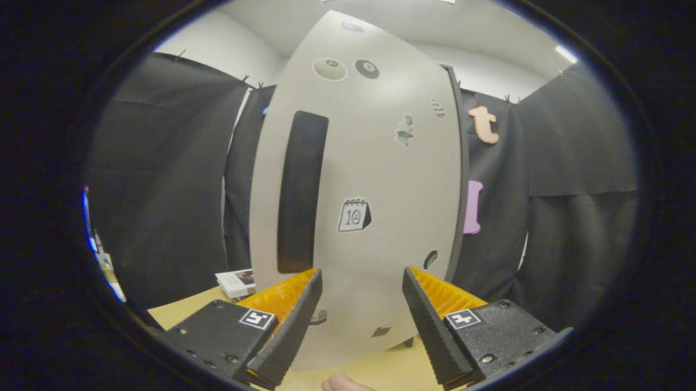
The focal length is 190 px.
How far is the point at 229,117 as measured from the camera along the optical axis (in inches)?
39.91

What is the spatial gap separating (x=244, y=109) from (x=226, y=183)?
0.63 meters

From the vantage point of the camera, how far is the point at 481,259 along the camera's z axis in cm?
78.9

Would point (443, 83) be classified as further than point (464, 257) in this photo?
No

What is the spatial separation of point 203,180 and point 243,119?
0.56 metres

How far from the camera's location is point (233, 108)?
102.5cm

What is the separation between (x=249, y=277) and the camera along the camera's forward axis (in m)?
0.63

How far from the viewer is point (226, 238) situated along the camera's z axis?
999mm

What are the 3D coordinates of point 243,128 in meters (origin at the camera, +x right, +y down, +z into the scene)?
(-0.714, -0.528, 1.079)

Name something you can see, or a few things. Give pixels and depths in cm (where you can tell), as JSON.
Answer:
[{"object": "white shoe cabinet door", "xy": [375, 160]}, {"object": "small white box", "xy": [237, 282], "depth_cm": 56.5}, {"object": "light wooden table", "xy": [184, 310]}]

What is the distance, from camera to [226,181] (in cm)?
102.6

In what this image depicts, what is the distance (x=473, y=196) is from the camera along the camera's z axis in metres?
0.82

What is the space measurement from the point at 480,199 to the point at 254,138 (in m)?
1.38

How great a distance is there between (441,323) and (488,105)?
4.254ft

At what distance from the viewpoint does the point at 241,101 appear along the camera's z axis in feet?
3.52

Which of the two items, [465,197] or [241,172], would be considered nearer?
[465,197]

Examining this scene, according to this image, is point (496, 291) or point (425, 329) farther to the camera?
point (496, 291)

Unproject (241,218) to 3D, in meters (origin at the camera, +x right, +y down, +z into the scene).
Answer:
(-0.626, 0.149, 0.987)
